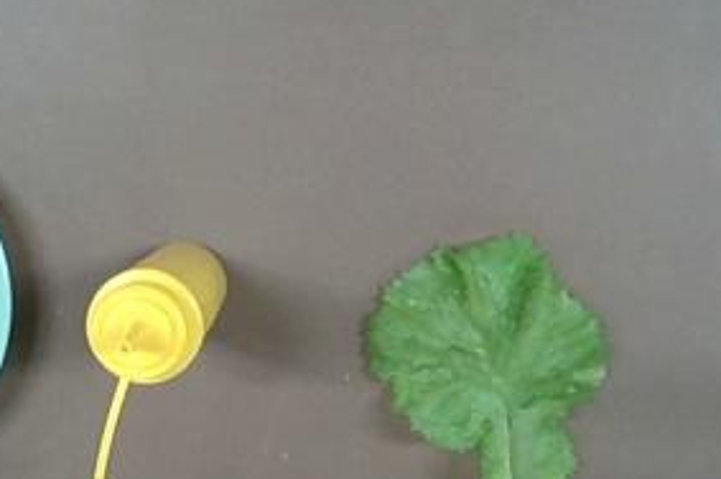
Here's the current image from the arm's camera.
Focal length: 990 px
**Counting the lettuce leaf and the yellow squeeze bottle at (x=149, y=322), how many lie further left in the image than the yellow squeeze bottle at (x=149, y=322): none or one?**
none

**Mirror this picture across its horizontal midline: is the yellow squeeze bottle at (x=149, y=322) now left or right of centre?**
left

